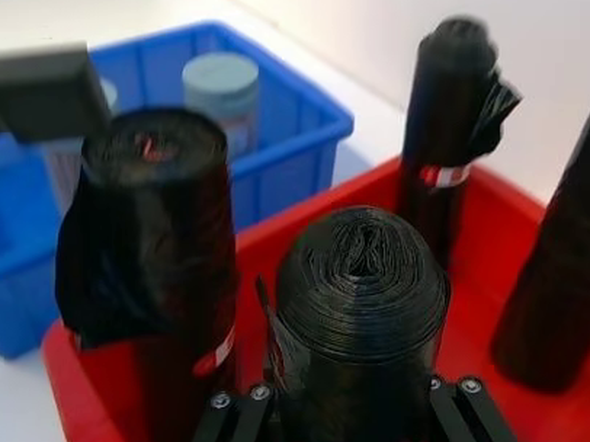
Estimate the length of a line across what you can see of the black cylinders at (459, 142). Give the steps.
Actual size ≈ 4.4 cm
Opposite edges: (406, 133), (495, 149)
Size in pixels = sqrt((495 - 406)^2 + (149 - 133)^2) = 90 px
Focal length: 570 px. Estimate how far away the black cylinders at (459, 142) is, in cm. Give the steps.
Distance from the camera = focal length * actual size / size in pixels = 570 * 4.4 / 90 = 27.9 cm
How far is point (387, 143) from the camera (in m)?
0.465
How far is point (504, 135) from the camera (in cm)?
42.6
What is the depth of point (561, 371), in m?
0.280
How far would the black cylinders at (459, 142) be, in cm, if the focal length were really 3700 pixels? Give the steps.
Distance from the camera = focal length * actual size / size in pixels = 3700 * 4.4 / 90 = 180.9 cm
